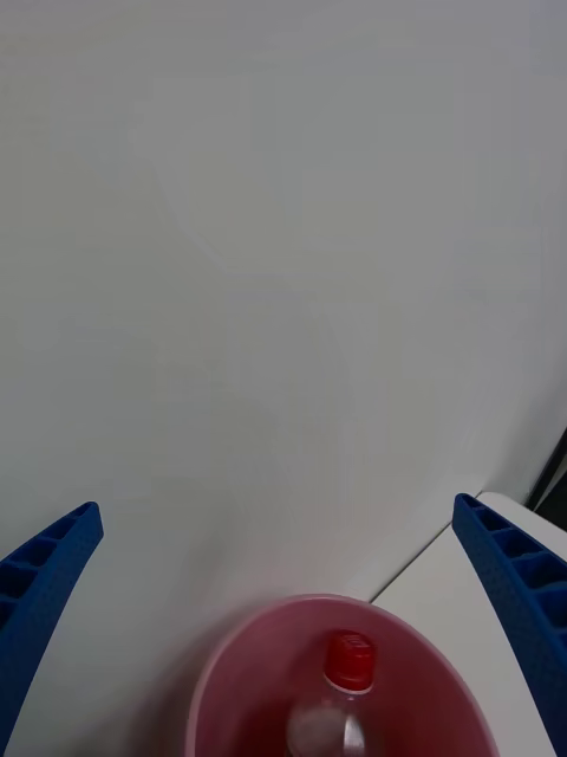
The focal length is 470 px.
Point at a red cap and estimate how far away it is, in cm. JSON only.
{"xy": [349, 660], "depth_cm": 29.2}
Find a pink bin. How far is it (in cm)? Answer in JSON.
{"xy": [248, 692], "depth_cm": 29.0}
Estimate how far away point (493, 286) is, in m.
0.377
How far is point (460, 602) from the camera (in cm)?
59.1
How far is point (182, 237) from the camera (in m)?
0.168
